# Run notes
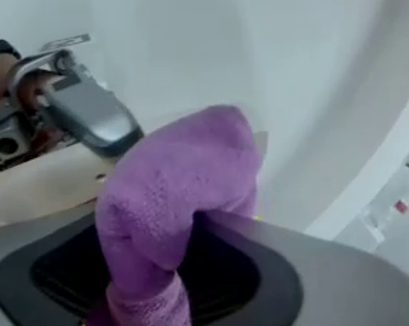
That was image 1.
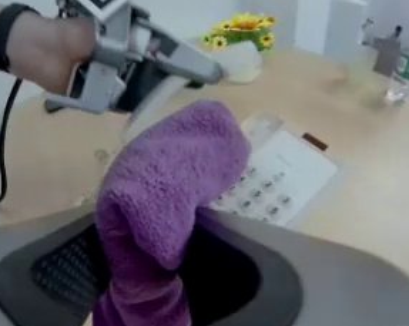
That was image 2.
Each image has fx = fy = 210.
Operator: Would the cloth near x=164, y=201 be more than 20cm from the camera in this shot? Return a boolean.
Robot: false
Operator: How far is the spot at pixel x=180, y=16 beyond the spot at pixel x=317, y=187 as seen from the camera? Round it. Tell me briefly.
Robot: It's 50cm deeper.
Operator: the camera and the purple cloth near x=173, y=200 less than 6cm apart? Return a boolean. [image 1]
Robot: false
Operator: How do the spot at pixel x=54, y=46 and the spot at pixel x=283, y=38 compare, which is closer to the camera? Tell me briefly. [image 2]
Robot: The spot at pixel x=54, y=46, I think.
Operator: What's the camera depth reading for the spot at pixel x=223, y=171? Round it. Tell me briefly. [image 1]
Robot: Looks like 10cm.
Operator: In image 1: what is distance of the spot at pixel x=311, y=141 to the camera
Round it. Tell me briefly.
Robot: Somewhere near 111cm.
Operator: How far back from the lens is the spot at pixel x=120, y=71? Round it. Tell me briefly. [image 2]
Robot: About 18cm from the camera.
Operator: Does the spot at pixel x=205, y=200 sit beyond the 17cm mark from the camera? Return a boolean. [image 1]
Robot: false
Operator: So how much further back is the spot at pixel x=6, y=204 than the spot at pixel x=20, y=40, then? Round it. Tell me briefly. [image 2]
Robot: I'd say 16cm.
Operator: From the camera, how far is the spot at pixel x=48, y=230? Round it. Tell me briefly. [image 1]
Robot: Somewhere near 7cm.
